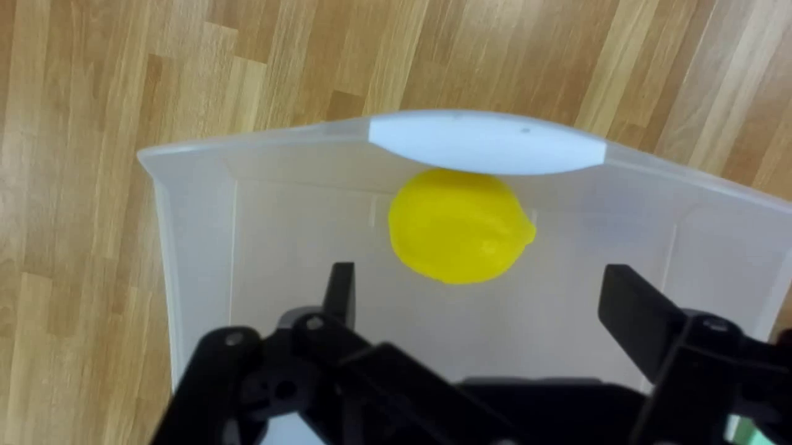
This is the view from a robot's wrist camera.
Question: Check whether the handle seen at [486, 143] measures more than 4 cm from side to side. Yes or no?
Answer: no

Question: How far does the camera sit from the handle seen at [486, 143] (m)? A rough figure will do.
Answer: About 0.15 m from the camera.

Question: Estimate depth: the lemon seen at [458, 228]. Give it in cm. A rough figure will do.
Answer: It's 20 cm away.

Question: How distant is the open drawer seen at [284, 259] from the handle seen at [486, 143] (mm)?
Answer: My estimate is 132 mm.

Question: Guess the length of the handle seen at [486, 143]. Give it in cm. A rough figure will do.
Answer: About 8 cm, I think.

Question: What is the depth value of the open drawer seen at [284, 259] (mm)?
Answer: About 239 mm from the camera.

